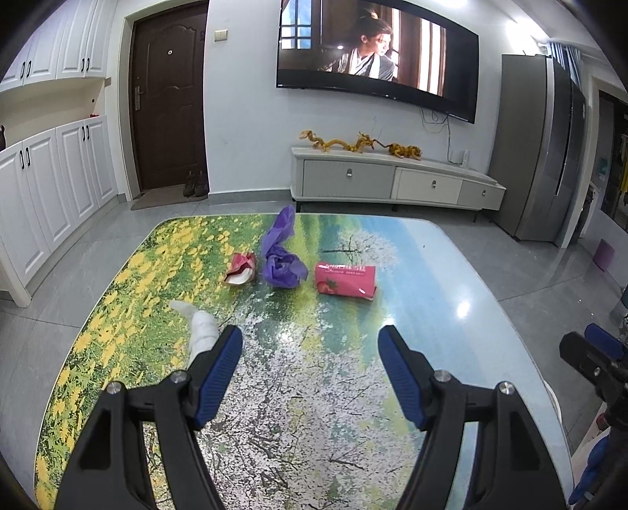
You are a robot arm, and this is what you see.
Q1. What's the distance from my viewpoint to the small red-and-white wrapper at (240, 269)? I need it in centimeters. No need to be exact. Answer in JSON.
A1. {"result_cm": 28}

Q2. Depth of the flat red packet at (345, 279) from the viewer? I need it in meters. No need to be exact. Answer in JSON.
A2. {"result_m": 0.27}

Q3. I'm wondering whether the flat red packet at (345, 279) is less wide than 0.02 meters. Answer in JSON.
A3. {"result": false}

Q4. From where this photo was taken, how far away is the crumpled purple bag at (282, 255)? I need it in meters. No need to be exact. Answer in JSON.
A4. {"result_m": 0.27}

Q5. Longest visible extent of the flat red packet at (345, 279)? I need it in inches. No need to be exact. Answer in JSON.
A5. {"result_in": 3}

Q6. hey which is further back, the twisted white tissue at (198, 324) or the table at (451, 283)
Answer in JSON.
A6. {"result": "table"}

